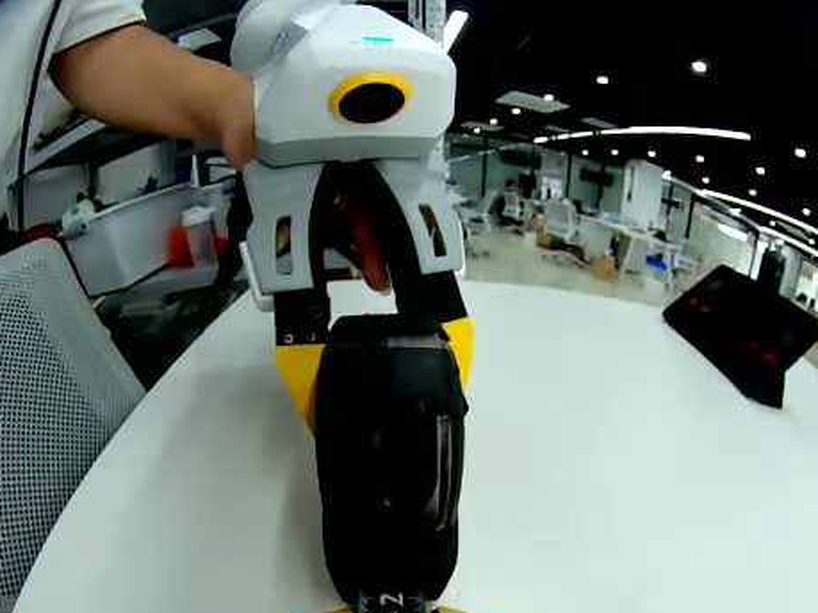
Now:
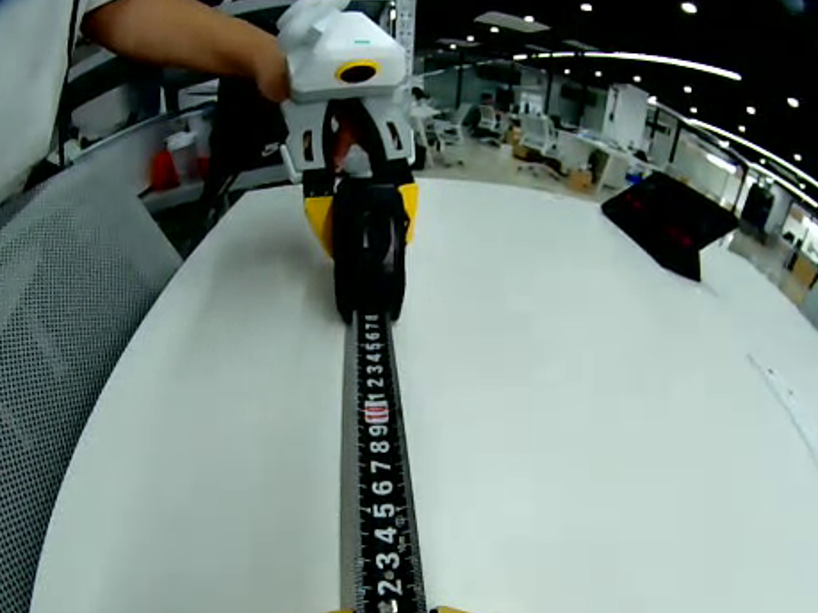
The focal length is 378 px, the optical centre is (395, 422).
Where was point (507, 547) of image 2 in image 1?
out of view
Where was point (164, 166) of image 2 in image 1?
[180, 243]
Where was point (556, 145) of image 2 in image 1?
[579, 231]
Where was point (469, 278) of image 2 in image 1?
[543, 468]
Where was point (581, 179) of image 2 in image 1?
[605, 265]
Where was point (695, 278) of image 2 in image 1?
[778, 405]
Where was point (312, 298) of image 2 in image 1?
[298, 512]
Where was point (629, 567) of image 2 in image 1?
out of view
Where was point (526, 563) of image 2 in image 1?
out of view
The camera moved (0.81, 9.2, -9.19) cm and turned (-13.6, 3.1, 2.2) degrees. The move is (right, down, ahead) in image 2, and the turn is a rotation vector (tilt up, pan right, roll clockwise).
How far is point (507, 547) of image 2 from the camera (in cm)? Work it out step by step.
In image 1: out of view, so can't triangulate
Estimated depth ≈ 14.7 cm
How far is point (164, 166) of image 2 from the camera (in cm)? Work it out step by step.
In image 1: (180, 243)
Lens distortion: too large to triangulate
Estimated depth ≈ 80.3 cm
